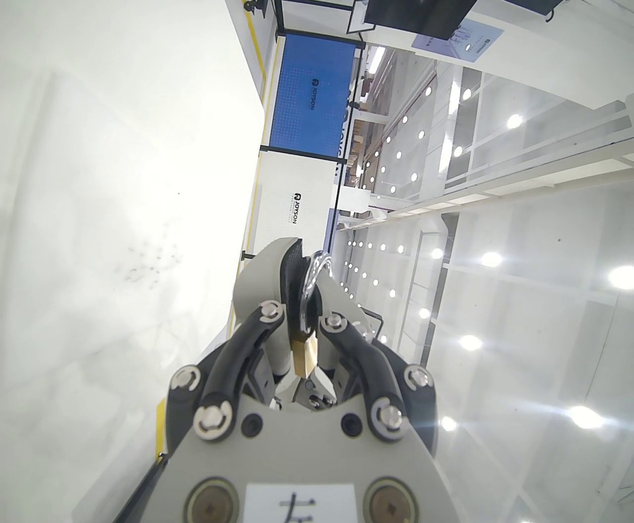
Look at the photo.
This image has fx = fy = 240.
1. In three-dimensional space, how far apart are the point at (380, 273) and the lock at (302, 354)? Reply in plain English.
Somewhere around 6.97 metres.
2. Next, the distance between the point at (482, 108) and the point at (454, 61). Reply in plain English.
About 1.79 metres apart.
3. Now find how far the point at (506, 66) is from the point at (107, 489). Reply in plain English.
approx 4.22 metres
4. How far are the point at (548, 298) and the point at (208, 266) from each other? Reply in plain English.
4.53 metres
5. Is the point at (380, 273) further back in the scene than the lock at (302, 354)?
Yes
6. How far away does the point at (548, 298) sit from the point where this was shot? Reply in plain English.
Its depth is about 3.15 metres.
